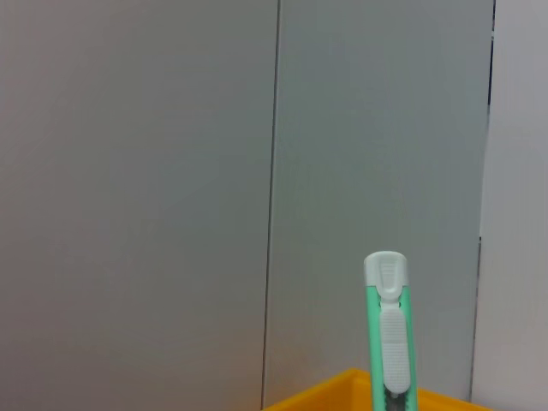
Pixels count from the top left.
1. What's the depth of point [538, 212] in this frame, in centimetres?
64.8 centimetres.
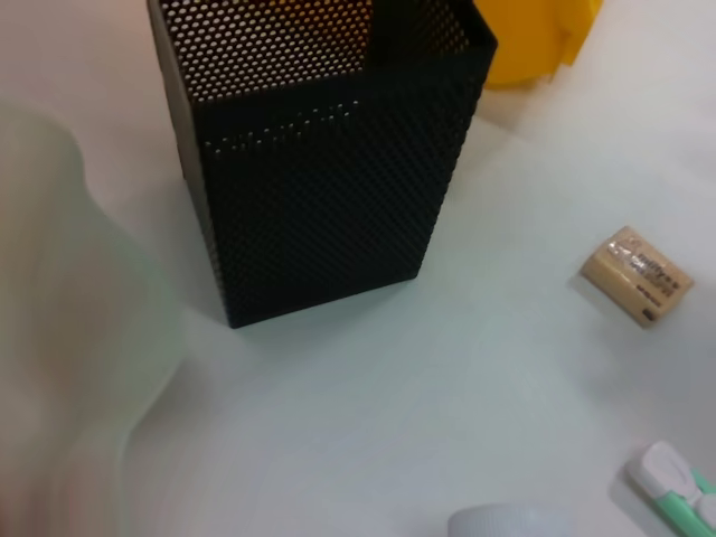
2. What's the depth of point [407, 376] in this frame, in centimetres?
23.2 centimetres.
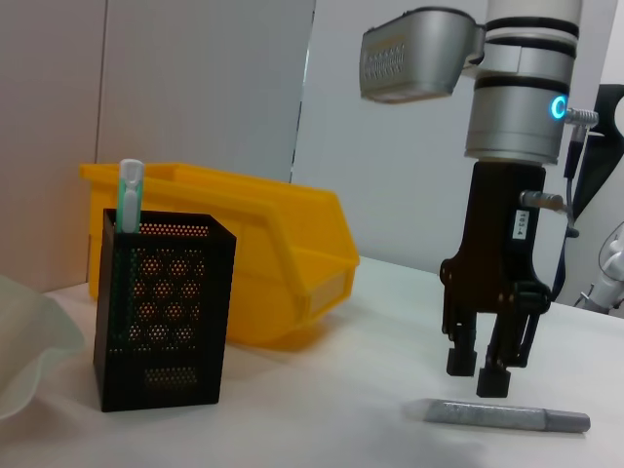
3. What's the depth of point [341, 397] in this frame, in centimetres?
41.6 centimetres.
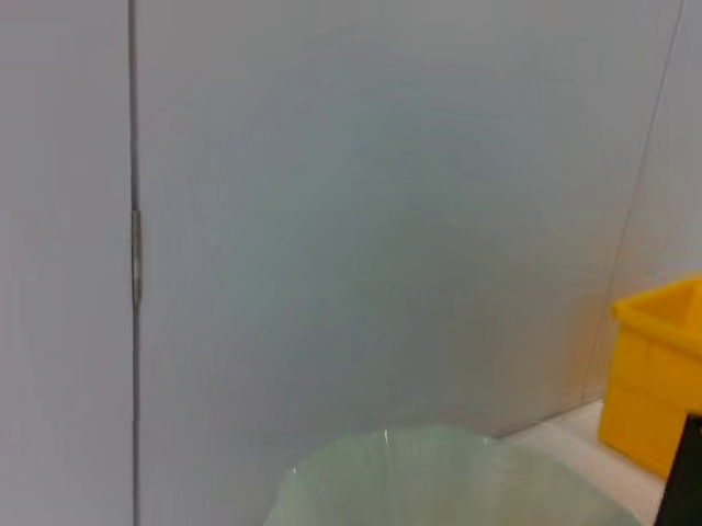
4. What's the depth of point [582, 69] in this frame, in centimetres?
44.1 centimetres.
